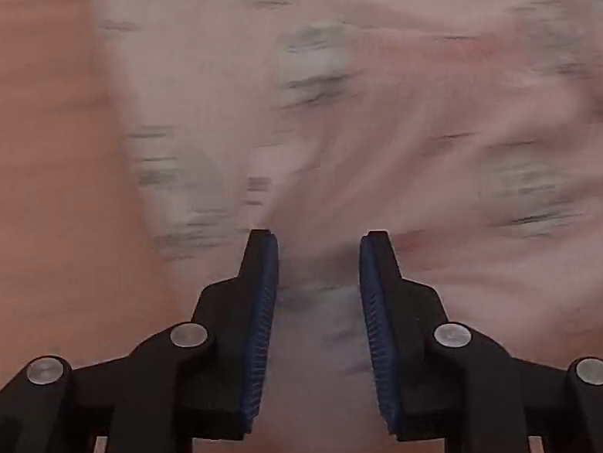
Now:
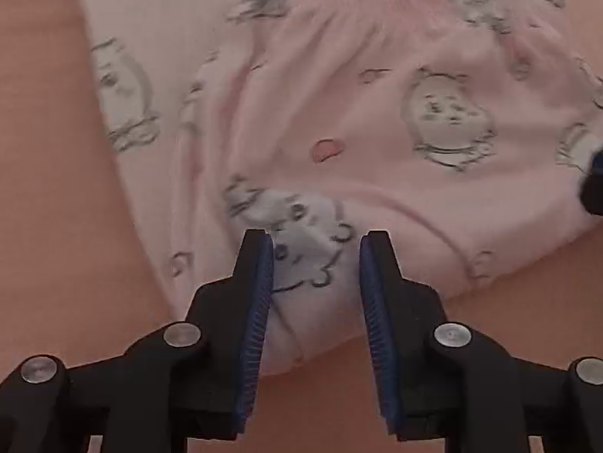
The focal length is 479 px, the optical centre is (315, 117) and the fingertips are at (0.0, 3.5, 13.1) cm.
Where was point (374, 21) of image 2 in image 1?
[438, 66]
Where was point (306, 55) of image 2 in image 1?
[369, 112]
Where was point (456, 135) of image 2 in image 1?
[536, 180]
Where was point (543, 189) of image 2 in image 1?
out of view
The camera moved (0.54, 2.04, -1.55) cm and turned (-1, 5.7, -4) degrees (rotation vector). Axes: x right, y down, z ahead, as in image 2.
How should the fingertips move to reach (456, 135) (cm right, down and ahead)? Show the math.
Same point in image 1: (536, 180)
Lens distortion: too large to triangulate
Estimated depth ≈ 17.0 cm
Right of the camera ≈ 5.2 cm
Down from the camera ≈ 0.7 cm
From the fingertips = (right, down, depth) - fingertips = (5.2, 0.7, 17.0) - (0.0, 3.5, 13.1) = (5.2, -2.8, 3.9) cm
Between the fingers? no
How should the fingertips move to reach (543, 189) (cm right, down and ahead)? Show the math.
Same point in image 1: out of view, so can't triangulate
Estimated depth ≈ 17.2 cm
Right of the camera ≈ 9.0 cm
Down from the camera ≈ 2.8 cm
From the fingertips = (right, down, depth) - fingertips = (9.0, 2.8, 17.2) - (0.0, 3.5, 13.1) = (9.0, -0.7, 4.1) cm
Between the fingers? no
